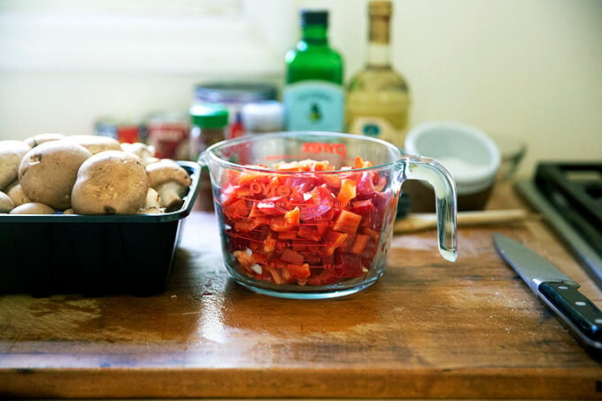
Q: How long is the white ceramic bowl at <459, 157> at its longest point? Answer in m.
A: ~0.086m
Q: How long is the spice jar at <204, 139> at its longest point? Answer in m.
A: ~0.092m
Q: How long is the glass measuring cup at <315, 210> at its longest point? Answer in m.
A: ~0.170m
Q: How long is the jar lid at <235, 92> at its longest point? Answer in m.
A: ~0.078m
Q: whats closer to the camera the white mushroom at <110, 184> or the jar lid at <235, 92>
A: the white mushroom
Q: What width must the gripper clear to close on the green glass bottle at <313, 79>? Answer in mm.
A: ~54mm
